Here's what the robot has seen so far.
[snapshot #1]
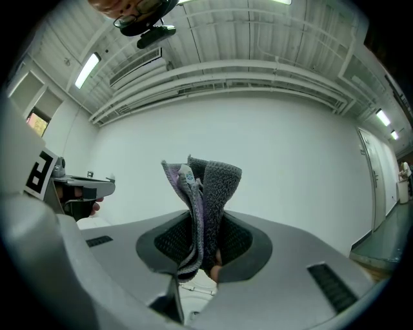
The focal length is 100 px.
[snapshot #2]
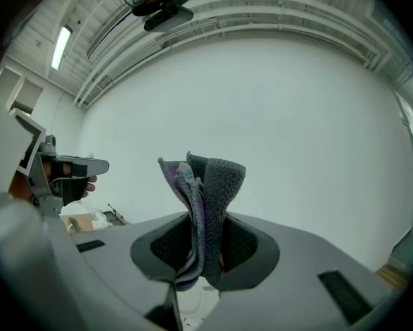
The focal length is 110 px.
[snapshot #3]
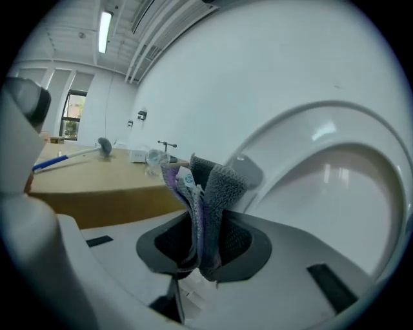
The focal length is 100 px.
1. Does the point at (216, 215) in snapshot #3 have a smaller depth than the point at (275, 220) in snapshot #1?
Yes.
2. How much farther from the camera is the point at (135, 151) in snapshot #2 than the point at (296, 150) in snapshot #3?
66.3 centimetres.
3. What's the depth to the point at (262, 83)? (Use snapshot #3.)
Around 29.1 centimetres.
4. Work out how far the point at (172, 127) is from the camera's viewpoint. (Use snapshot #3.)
Around 63.2 centimetres.
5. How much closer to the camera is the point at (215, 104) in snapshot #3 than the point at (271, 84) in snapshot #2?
8.8 centimetres.
